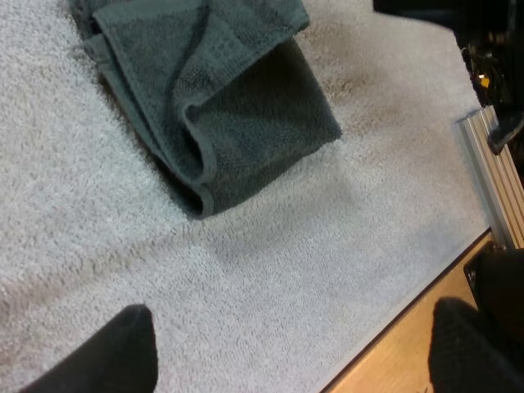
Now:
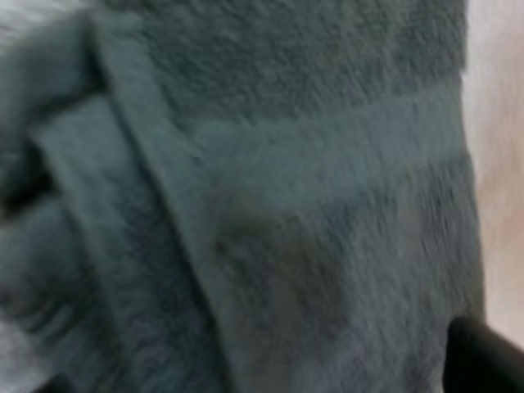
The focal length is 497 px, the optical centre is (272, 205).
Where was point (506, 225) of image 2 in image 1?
[381, 118]
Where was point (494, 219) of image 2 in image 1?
[365, 111]
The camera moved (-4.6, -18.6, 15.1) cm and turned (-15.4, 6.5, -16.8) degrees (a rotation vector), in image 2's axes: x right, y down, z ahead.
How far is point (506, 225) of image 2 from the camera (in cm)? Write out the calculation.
Match in image 1: (381, 118)
Lens distortion: small
Corrected for the turn = (381, 118) rotated by (15.4, -6.5, 16.8) degrees = (371, 6)
Disparity in y = 6 - 225 = -219 px
Pixels from centre = 6 - 205 = -199 px
Depth = (focal length * move down - pixels from centre * move ahead) / disparity = (497 * (-18.6) - (-199) * 15.1) / (-219) = (-9244.2 - (-3004.9)) / (-219) = -6239.3 / (-219) = 28.5 cm
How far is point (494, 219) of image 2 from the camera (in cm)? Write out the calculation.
Match in image 1: (365, 111)
Lens distortion: small
Corrected for the turn = (365, 111) rotated by (15.4, -6.5, 16.8) degrees = (358, -7)
Disparity in y = -7 - 219 = -226 px
Pixels from centre = -7 - 205 = -212 px
Depth = (focal length * move down - pixels from centre * move ahead) / disparity = (497 * (-18.6) - (-212) * 15.1) / (-226) = (-9244.2 - (-3201.2)) / (-226) = -6043 / (-226) = 26.7 cm
